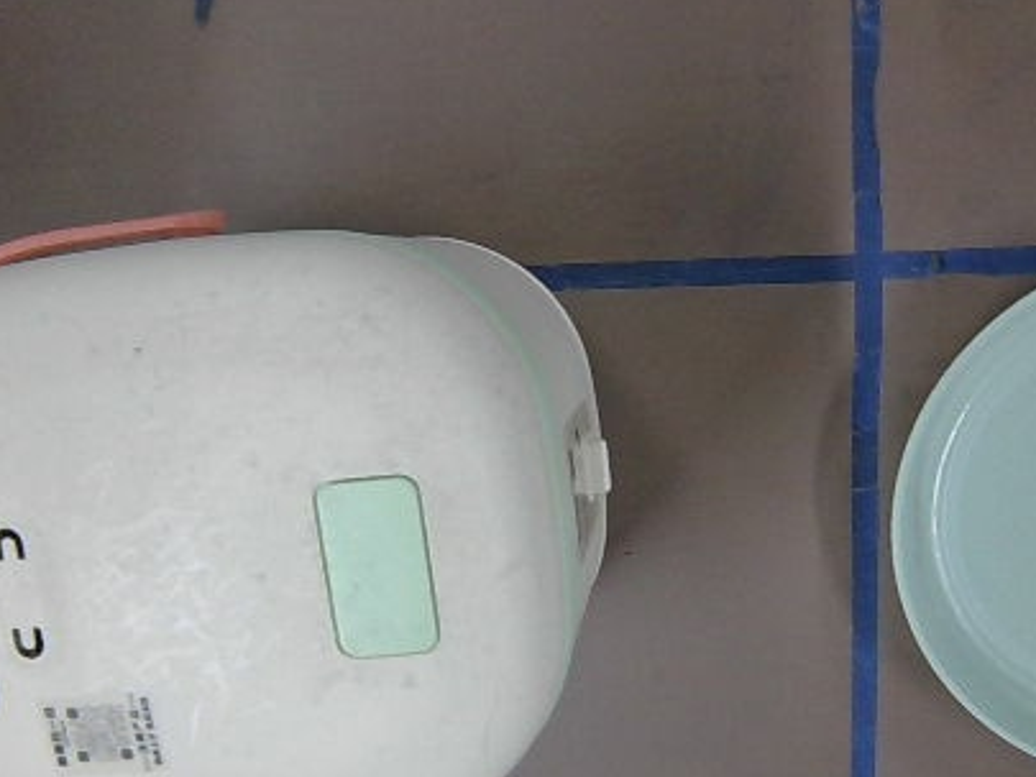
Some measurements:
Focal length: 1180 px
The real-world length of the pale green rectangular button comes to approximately 4 cm.
